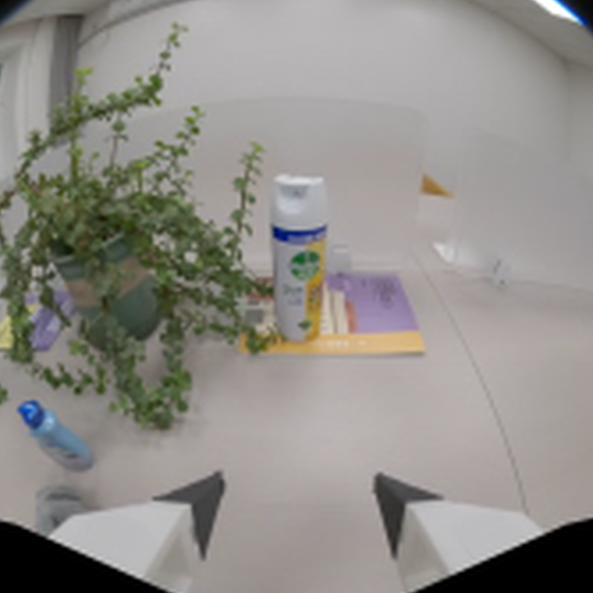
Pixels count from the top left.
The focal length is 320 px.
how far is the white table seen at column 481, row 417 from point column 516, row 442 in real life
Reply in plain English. 0.063 m
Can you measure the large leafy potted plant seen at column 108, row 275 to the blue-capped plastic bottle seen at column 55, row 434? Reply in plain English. My estimate is 0.180 m.
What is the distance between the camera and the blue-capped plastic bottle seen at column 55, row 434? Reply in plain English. That's 0.212 m.
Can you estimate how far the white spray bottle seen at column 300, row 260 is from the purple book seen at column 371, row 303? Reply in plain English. About 0.184 m.
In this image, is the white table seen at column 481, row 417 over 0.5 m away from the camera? no
